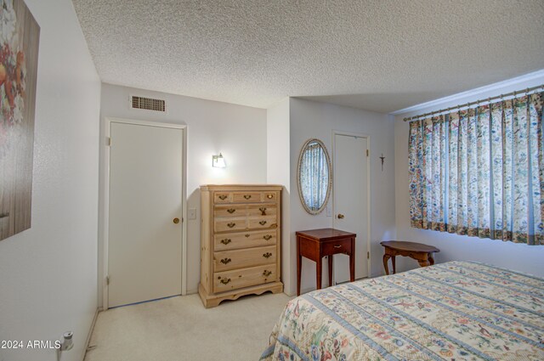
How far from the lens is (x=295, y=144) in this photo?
3.19m

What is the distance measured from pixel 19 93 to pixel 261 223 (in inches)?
98.9

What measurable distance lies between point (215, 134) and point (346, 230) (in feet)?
7.38

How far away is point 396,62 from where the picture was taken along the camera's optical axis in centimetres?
228

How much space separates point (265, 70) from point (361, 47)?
897 millimetres

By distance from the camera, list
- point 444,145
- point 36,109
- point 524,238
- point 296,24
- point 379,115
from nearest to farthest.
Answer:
point 36,109, point 296,24, point 524,238, point 444,145, point 379,115

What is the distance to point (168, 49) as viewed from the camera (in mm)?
2076

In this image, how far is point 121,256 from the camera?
9.22 feet

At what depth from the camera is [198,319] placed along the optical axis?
2.52 metres

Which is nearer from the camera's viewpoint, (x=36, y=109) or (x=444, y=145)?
(x=36, y=109)

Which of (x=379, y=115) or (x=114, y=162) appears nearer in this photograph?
(x=114, y=162)

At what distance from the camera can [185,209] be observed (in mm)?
3135

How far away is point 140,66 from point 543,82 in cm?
394

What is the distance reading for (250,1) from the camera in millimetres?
1537

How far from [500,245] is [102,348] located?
4.05 meters

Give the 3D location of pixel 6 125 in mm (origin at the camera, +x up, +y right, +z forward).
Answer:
(161, -774, 726)

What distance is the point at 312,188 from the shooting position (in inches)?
130

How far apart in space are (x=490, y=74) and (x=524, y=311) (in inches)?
89.9

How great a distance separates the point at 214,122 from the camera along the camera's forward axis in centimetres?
333

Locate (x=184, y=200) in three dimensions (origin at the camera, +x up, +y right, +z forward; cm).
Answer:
(-26, -109, 313)

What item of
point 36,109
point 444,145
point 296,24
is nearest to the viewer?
point 36,109

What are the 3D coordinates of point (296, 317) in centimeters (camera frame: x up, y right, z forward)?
(-79, 14, 144)
